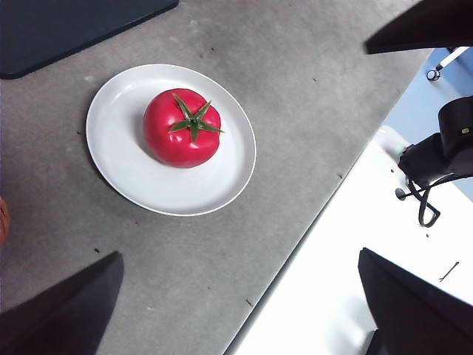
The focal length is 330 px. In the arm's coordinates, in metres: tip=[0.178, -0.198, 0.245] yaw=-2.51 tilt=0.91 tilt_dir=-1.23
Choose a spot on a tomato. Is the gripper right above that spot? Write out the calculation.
Tomato: pixel (181, 125)
Going straight down, the gripper lands at: (159, 321)
Error right in the picture ≈ -0.008 m (as if seen from straight overhead; perspective puts the point's pixel right of the landing spot)
Error up in the picture ≈ 0.173 m
Picture right, in the arm's axes = (cos(yaw), sin(yaw)) = (cos(-2.51), sin(-2.51)) = (-0.807, -0.590)
Picture up, in the arm's axes = (-sin(yaw), cos(yaw)) = (0.590, -0.807)
Move = error right * picture right + error up * picture up = -0.008 * (-0.807, -0.590) + 0.173 * (0.590, -0.807) = (0.109, -0.135) m
Target = tip + move = (0.178, -0.198) + (0.109, -0.135) = (0.287, -0.333) m
Distance to move = sqrt(0.109^2 + (-0.135)^2) = 0.174 m
Lined up (within 0.02 m)? 0.174 >= 0.02, so no
